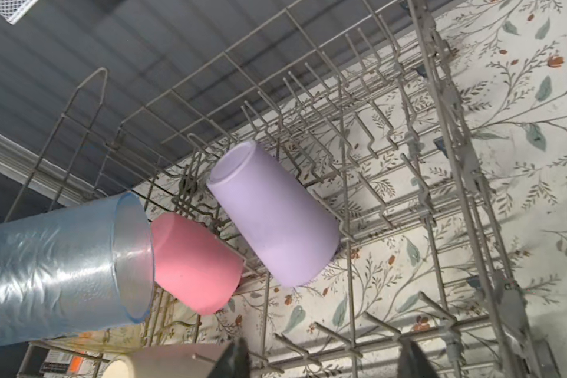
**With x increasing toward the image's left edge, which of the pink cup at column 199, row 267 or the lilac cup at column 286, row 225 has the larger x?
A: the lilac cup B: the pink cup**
B

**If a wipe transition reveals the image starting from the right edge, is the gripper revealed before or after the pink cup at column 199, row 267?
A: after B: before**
B

